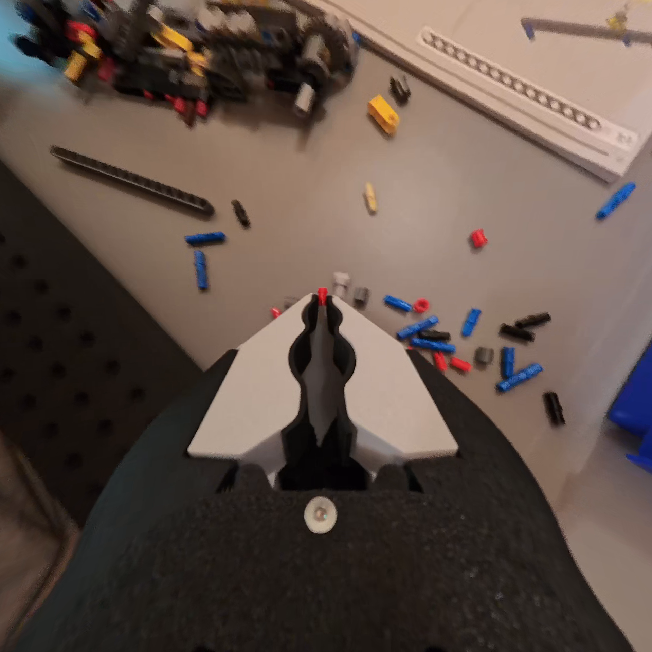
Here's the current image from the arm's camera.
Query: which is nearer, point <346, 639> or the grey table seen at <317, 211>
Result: point <346, 639>
